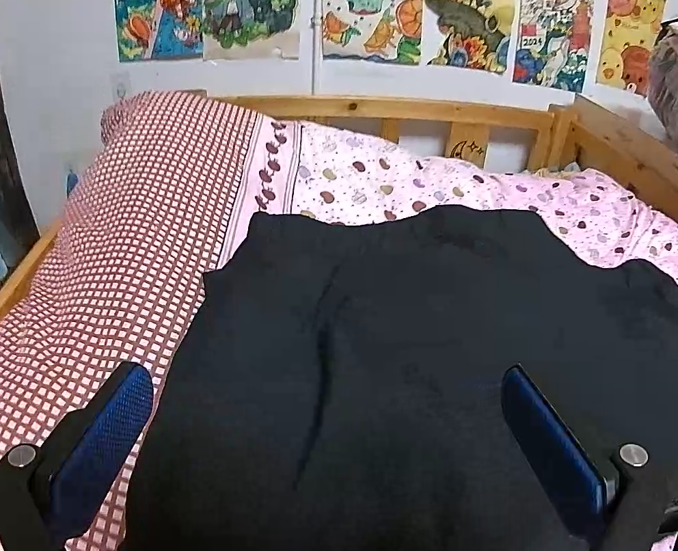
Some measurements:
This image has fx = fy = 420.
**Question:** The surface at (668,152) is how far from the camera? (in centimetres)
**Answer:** 69.1 centimetres

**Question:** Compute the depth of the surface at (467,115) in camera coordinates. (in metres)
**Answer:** 1.031 metres

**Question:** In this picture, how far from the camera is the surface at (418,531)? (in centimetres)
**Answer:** 14.5 centimetres

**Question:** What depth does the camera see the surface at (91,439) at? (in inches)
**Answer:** 2.9 inches

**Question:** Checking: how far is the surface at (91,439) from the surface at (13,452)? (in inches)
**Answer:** 0.7 inches

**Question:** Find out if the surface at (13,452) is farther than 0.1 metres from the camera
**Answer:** no

